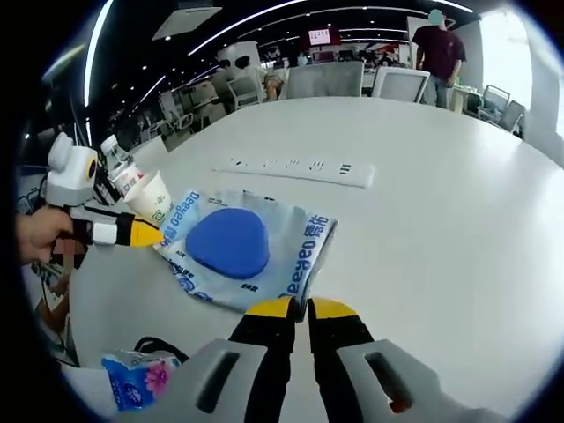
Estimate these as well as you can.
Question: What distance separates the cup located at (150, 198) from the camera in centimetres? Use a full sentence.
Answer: The cup located at (150, 198) lies at roughly 19.3 cm from the camera.

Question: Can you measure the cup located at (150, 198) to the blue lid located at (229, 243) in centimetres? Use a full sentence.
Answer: Taking depth into account, the cup located at (150, 198) and the blue lid located at (229, 243) are 13.9 cm apart.

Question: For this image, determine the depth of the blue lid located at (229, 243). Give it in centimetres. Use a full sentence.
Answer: The distance between the lens and the blue lid located at (229, 243) is 18.3 cm.

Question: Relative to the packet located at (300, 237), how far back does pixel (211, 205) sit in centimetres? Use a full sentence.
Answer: Behind the packet located at (300, 237), at a greater camera distance, sits pixel (211, 205), by 6.1 cm.

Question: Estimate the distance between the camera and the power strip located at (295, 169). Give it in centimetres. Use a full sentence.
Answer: From the lens, the power strip located at (295, 169) is about 28.6 cm away.

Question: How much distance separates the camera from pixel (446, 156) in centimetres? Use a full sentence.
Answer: From the viewpoint of this photo, pixel (446, 156) is 25.1 cm away.

